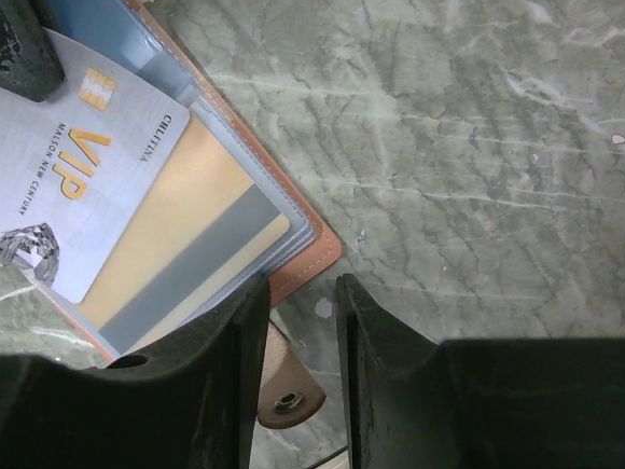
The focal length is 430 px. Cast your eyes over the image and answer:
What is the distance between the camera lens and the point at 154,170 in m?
0.139

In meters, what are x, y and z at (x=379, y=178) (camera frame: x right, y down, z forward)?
(0.022, -0.019, 0.140)

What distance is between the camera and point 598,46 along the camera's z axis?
122 mm

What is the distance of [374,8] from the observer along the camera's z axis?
0.125 m

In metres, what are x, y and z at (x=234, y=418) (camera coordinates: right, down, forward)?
(-0.016, 0.037, 0.086)

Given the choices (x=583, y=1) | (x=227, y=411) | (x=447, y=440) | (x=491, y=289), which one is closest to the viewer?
(x=447, y=440)

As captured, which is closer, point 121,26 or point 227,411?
point 227,411

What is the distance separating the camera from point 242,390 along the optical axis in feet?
0.315

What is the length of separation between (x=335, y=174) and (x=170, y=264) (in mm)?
66

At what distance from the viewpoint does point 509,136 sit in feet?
0.432

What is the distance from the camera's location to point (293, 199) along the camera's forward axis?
0.460 ft

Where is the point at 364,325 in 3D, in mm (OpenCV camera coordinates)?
(12, 20, 94)

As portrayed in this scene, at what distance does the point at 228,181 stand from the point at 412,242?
2.55 inches

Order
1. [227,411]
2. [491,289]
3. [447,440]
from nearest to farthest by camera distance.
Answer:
[447,440]
[227,411]
[491,289]

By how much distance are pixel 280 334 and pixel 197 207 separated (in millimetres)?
56

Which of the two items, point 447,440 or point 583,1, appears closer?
point 447,440

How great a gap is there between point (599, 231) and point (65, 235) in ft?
0.596

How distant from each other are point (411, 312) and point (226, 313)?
75 mm

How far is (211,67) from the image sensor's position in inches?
5.34

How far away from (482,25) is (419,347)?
9.9 centimetres

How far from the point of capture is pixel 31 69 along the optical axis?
120mm

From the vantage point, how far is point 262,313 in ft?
0.425

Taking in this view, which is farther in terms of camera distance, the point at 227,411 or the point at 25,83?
the point at 25,83
